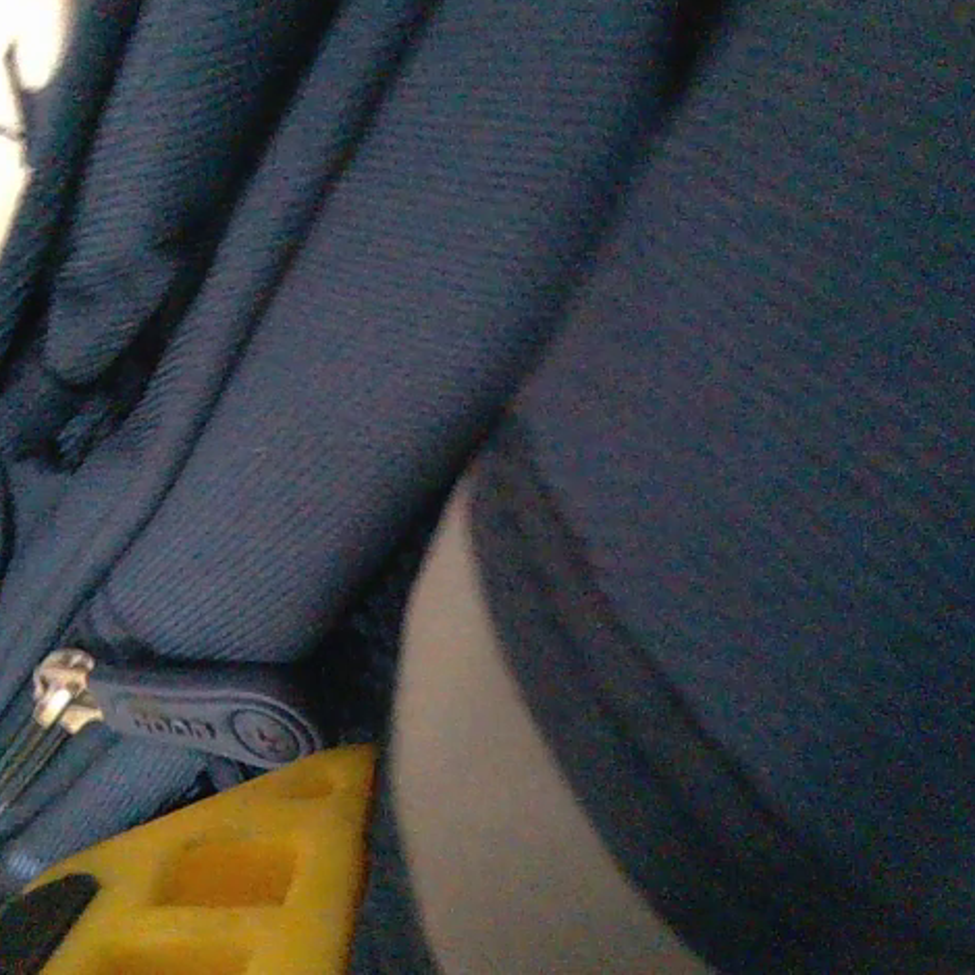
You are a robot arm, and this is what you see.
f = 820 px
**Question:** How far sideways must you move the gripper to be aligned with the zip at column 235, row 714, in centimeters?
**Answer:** left 2.3 cm

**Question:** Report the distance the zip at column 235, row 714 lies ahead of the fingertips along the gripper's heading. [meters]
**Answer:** 0.010 m

